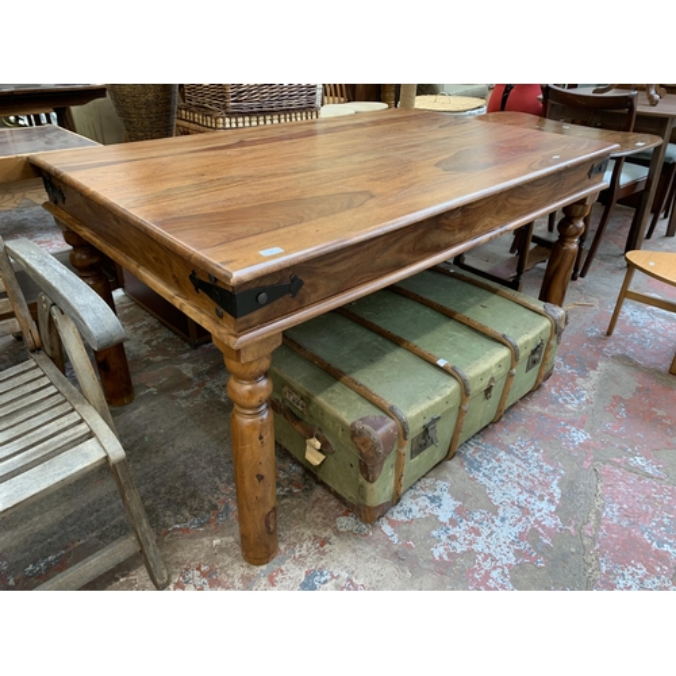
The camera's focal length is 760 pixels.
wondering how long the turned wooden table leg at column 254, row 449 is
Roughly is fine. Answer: about 0.5 metres
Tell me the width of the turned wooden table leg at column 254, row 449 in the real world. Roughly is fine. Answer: about 0.1 metres
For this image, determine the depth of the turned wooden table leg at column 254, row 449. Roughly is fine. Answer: about 1.9 metres
